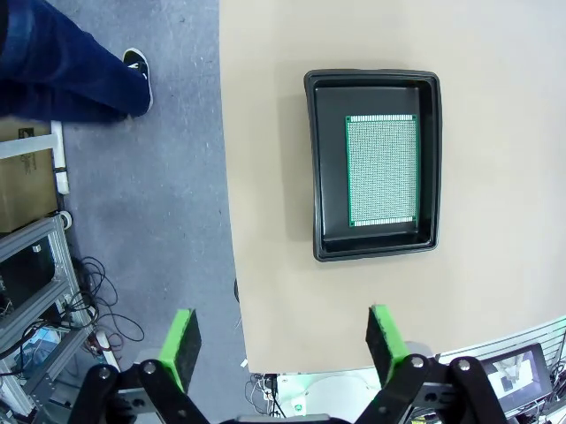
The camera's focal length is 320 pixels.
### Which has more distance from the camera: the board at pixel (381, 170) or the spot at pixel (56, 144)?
The farther one is the spot at pixel (56, 144).

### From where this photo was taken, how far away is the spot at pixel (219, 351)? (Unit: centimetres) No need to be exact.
The spot at pixel (219, 351) sits about 147 centimetres away.

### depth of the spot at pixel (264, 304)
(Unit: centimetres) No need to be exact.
It's 38 centimetres away.

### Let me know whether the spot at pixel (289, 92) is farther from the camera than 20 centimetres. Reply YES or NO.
YES

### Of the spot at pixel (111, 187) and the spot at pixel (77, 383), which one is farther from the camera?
The farther one is the spot at pixel (77, 383).

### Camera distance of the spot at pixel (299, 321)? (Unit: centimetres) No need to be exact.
38 centimetres from the camera.

